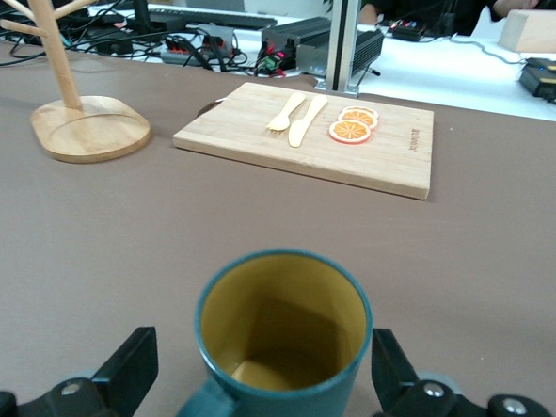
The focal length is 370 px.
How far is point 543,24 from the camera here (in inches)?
38.82

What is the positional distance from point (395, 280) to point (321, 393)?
18.9 cm

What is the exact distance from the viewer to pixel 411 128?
520 mm

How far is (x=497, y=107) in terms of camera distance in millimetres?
667

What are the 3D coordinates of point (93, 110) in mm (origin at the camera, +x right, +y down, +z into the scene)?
(-281, -149, 560)

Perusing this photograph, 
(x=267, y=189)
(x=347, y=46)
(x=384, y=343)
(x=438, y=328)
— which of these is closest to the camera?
(x=384, y=343)

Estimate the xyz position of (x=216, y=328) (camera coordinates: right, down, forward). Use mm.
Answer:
(-33, 65, 198)

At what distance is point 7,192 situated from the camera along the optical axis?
1.325ft

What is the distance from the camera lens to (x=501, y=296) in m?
0.30

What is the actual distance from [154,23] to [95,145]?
2.358ft

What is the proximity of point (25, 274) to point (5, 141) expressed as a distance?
0.28 meters

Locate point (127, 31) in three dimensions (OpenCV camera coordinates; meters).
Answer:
(-0.392, -0.461, 0.957)

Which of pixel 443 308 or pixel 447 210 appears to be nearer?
pixel 443 308

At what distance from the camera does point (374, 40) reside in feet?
2.75

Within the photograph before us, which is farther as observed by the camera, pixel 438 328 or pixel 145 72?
pixel 145 72

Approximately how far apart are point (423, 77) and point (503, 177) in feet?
1.44

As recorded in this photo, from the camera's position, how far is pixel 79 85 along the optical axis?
2.233 ft

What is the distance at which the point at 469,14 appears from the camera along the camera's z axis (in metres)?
1.53

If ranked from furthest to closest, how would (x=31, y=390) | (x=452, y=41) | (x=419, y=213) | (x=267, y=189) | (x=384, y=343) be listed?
(x=452, y=41) > (x=267, y=189) > (x=419, y=213) > (x=31, y=390) > (x=384, y=343)

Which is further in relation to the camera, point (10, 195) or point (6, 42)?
point (6, 42)

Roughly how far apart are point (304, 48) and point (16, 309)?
701 mm

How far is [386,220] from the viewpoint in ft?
1.24

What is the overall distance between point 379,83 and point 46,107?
2.013 ft
